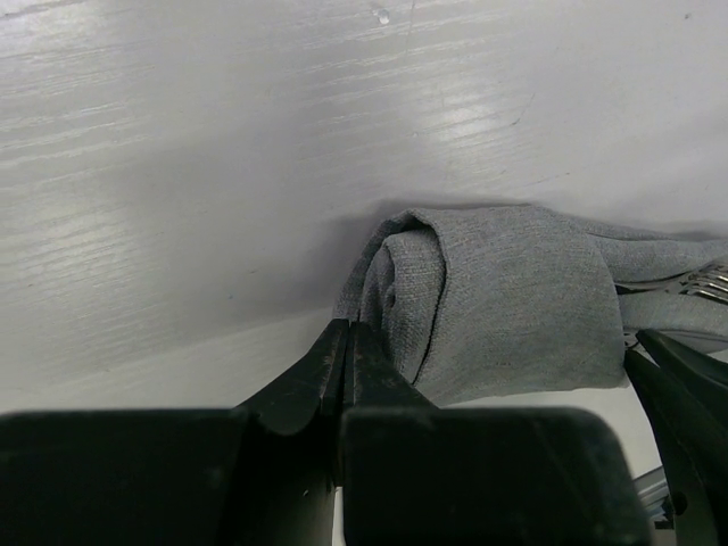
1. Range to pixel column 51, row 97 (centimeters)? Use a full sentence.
Along the camera's viewing axis, pixel column 51, row 97 is 9.7 cm out.
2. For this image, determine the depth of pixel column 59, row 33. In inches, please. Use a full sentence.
The distance between the lens and pixel column 59, row 33 is 3.6 in.
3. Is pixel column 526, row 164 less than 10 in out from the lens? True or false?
True
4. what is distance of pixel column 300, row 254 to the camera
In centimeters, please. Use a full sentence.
Pixel column 300, row 254 lies at roughly 14.0 cm from the camera.
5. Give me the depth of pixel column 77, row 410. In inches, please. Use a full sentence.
The distance from the camera to pixel column 77, row 410 is 5.6 in.
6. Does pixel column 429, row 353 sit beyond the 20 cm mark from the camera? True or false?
False
